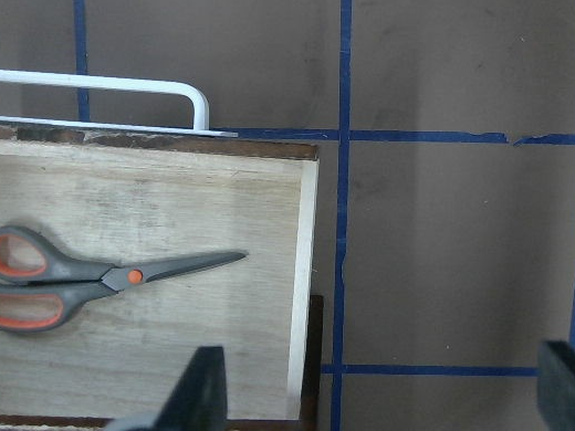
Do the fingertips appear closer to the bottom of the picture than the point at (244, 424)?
No.
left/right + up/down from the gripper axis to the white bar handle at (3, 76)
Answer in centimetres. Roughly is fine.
It's 23 centimetres left and 10 centimetres up.
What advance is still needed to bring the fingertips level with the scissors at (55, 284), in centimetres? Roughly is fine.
20 centimetres from the fingertips.
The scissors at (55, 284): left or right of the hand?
Left!
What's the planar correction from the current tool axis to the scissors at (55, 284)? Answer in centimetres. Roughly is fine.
Move 21 centimetres left and 4 centimetres down.
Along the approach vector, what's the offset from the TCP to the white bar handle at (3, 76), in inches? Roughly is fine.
Still 7 inches.
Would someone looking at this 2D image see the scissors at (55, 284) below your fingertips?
No.
